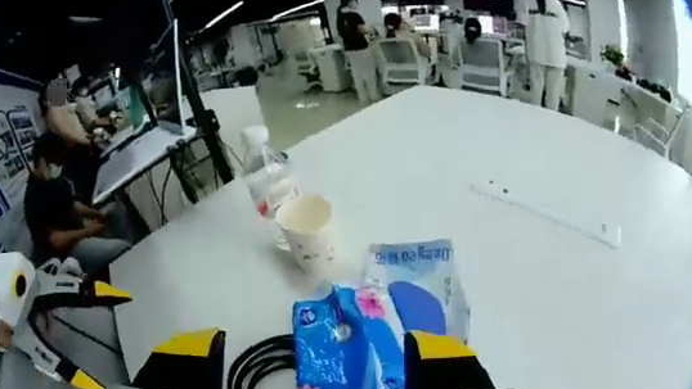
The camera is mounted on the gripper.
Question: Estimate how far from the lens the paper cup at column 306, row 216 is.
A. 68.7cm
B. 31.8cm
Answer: B

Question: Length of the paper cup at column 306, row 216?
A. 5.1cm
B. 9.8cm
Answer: B

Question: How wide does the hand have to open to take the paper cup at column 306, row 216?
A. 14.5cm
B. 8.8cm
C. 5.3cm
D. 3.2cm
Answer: C

